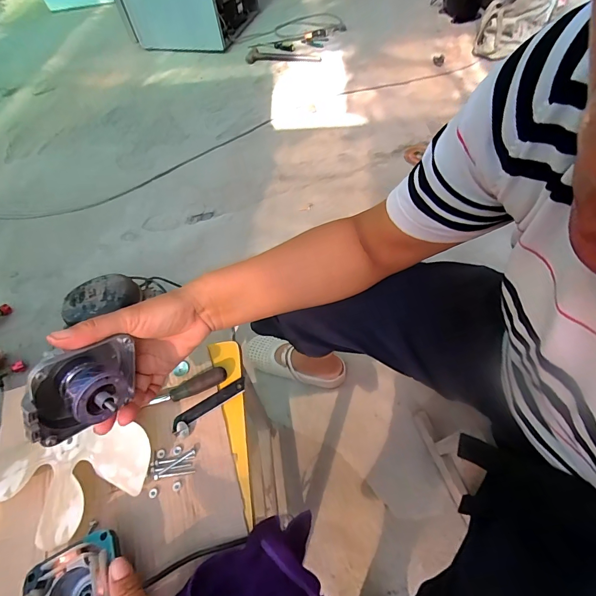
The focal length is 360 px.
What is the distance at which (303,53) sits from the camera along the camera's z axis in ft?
5.480

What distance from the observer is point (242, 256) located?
3.797 ft

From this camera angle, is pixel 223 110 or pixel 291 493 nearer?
pixel 291 493

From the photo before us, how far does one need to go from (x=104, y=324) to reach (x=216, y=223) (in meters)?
0.957

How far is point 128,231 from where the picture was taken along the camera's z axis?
3.914 feet

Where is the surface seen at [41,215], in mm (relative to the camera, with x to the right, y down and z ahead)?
(-924, -298, 1246)

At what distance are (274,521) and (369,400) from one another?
1.714ft

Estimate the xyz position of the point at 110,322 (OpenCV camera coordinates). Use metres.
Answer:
(-0.155, 0.019, 0.292)

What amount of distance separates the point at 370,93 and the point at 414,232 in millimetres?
1355

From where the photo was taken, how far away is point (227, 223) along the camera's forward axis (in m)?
1.189

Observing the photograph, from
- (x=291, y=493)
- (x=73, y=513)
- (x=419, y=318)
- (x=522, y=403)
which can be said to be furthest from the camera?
(x=291, y=493)

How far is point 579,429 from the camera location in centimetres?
27.5

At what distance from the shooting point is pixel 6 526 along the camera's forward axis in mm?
384

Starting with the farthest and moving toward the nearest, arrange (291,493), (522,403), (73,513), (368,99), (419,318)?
(368,99) > (291,493) > (419,318) > (522,403) > (73,513)

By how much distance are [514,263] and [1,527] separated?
1.846ft

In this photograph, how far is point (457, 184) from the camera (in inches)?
11.67

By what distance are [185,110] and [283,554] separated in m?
1.617

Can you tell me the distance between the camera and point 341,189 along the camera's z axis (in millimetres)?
1248

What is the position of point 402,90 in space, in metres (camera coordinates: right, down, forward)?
(0.415, -0.830, 1.411)

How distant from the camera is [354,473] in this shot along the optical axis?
78.1cm

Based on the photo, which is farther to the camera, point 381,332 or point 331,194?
point 331,194

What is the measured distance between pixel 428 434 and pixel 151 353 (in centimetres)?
63.6

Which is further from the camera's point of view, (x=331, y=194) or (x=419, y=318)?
(x=331, y=194)
